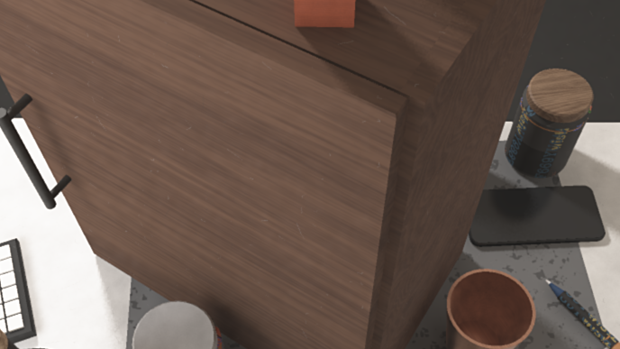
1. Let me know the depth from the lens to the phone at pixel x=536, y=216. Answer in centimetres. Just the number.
90.9
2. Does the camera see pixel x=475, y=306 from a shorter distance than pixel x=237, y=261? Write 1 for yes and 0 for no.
0
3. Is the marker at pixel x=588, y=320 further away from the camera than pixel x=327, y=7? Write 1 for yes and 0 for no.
1
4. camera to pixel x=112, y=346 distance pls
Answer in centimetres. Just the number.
82.9
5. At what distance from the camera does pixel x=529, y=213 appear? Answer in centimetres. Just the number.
91.2
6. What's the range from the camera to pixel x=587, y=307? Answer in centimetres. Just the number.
85.2
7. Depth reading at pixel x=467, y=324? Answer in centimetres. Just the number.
83.7
